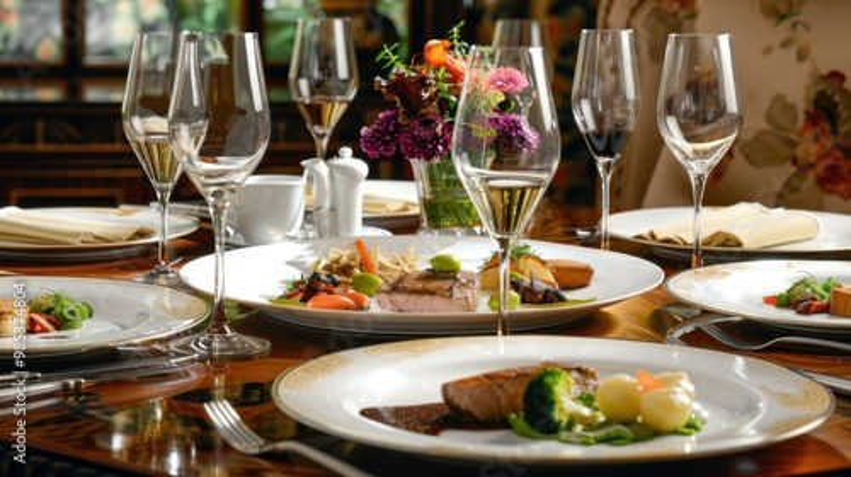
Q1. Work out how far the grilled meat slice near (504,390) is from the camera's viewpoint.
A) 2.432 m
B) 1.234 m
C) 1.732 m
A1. B

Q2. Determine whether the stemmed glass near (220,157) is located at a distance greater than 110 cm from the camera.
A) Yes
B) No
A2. A

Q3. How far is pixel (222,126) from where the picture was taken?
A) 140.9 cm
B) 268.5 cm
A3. A

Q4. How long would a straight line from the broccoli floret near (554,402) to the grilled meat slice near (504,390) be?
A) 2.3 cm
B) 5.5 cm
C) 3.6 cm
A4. C

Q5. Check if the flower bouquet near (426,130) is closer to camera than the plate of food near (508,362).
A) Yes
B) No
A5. B

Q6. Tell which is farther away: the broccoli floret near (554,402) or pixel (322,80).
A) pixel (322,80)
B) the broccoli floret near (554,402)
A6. A

